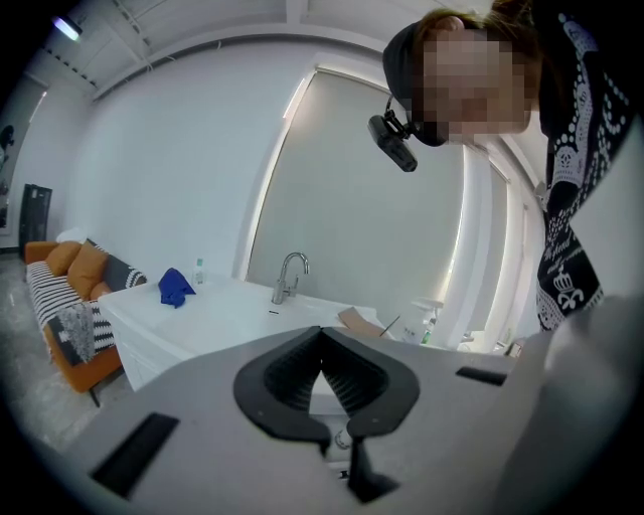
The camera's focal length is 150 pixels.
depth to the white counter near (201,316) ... 16.3 in.
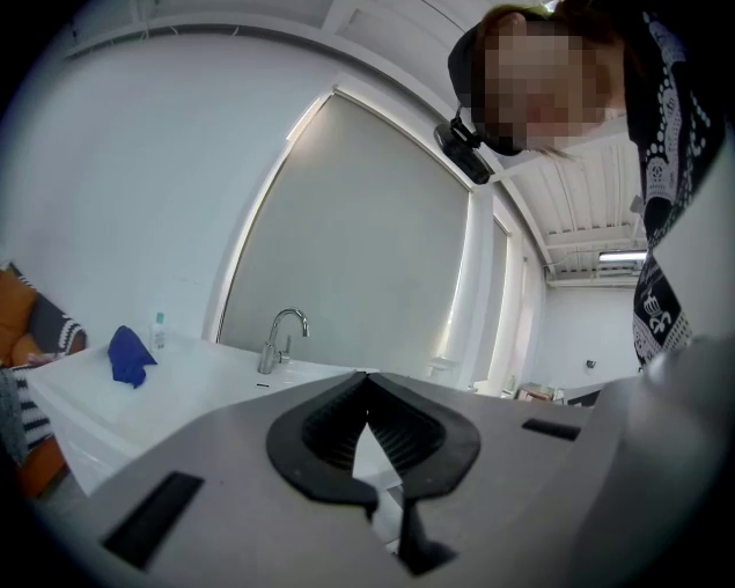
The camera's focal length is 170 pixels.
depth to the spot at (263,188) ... 26.8 in.
